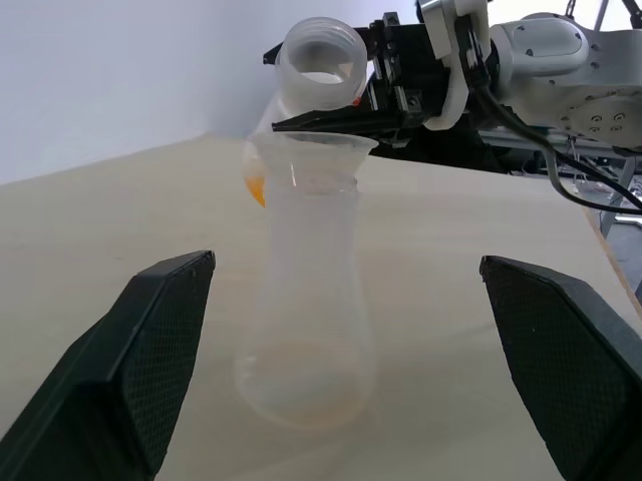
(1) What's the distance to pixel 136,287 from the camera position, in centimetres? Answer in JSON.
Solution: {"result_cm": 7.1}
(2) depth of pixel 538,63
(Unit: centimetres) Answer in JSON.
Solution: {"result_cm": 23.0}
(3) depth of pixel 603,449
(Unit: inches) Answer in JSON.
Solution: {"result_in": 2.4}
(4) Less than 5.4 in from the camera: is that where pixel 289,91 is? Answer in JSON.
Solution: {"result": false}
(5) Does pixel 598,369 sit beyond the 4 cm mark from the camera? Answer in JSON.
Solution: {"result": true}
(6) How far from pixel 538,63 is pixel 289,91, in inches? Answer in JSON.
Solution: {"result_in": 5.8}
